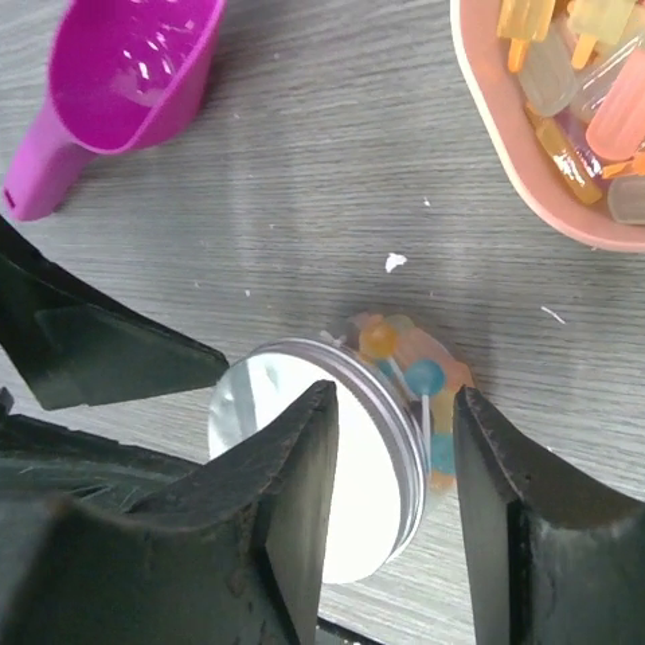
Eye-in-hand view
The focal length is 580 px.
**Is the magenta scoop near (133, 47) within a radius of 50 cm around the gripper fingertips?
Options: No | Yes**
Yes

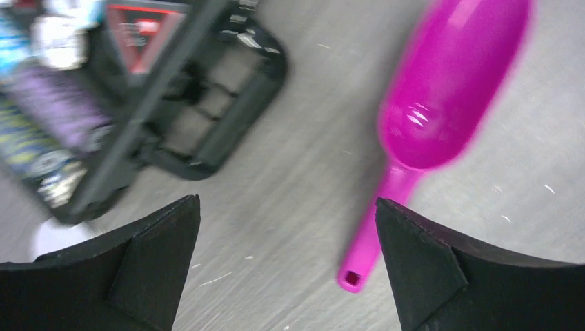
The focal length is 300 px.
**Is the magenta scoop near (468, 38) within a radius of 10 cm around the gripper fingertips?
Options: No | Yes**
No

